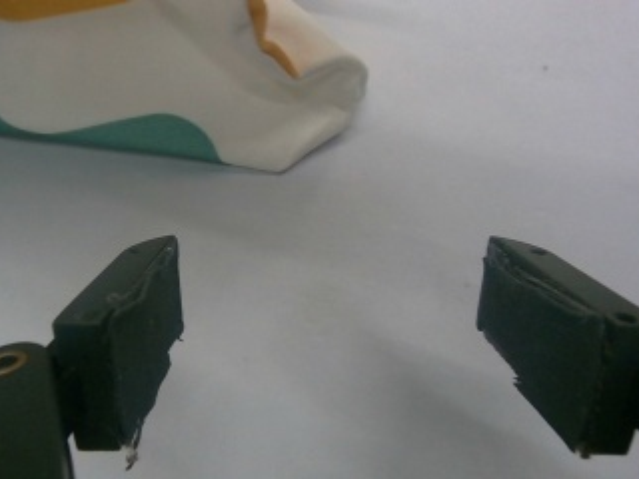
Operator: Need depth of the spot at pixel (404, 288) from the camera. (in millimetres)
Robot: 151
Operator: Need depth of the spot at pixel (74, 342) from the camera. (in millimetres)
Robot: 63
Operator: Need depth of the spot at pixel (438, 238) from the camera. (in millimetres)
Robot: 163
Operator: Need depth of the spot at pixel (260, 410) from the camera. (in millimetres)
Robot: 128
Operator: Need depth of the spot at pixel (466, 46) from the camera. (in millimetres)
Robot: 232
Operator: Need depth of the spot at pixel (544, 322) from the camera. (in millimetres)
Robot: 79
